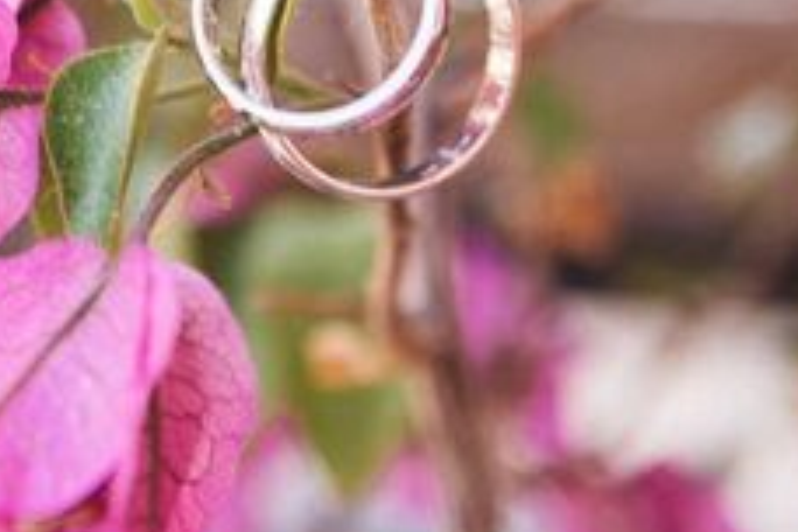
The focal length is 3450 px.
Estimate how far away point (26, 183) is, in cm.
26.9
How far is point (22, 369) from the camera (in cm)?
25.3
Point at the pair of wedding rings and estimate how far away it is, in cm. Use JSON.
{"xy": [418, 50], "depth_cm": 25.3}
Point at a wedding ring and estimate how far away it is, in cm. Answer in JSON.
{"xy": [481, 103], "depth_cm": 27.0}
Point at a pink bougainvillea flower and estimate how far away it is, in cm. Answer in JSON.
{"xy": [36, 460], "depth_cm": 25.2}
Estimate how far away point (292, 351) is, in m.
0.372
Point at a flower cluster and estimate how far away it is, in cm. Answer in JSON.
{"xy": [5, 348], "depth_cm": 25.4}
